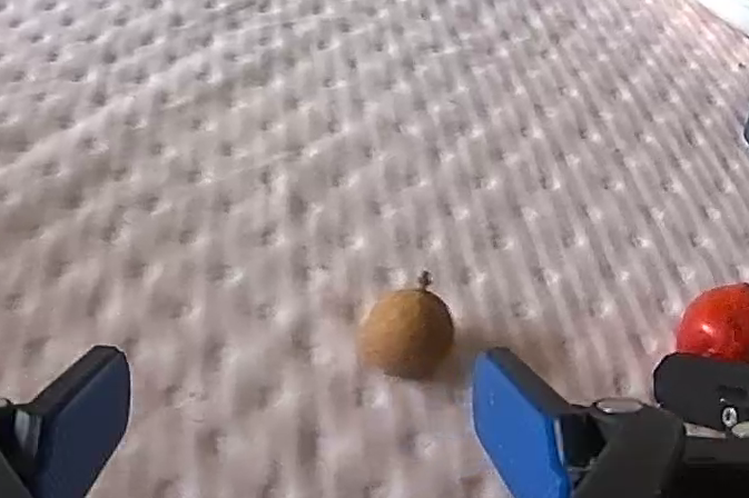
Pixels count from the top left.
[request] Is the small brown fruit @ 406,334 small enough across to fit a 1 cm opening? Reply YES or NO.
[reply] NO
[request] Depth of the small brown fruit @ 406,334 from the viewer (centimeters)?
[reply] approximately 21.6 cm
